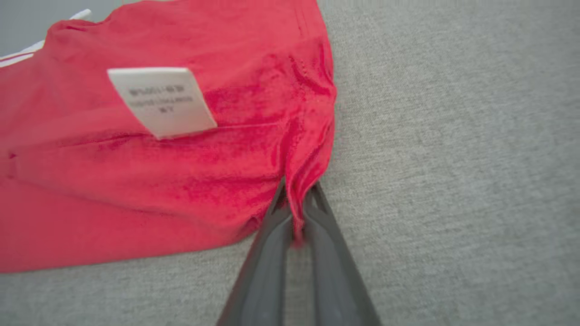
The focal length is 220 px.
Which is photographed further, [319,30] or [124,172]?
[319,30]

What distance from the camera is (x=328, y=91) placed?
4.54 inches

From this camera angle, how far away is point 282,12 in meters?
0.16

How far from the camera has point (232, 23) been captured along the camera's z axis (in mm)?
163

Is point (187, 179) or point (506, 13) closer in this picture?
point (187, 179)

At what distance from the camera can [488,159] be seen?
0.10 meters

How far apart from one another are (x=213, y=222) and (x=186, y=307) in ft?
0.12

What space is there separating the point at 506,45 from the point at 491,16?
30mm

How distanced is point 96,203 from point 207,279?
0.07 m

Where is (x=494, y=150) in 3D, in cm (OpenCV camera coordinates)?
(9.2, -0.5, 9.8)

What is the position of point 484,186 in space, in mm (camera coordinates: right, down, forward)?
(82, 10, 92)

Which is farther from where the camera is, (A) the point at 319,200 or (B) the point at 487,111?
(B) the point at 487,111

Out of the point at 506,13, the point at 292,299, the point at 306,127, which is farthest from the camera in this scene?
the point at 506,13

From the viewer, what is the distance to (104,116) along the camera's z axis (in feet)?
0.41

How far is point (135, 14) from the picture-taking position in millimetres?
182

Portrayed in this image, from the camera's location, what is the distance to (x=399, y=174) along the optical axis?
0.10 m

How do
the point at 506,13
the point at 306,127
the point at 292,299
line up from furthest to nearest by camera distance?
the point at 506,13, the point at 306,127, the point at 292,299

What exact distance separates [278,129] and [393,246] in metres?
0.07

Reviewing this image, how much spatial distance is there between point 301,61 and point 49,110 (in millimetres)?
169

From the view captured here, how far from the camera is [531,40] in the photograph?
0.408 ft

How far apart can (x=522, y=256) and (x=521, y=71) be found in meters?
0.10

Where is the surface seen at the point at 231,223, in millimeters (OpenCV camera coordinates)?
(-25, 26, 95)

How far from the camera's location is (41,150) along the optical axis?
122mm
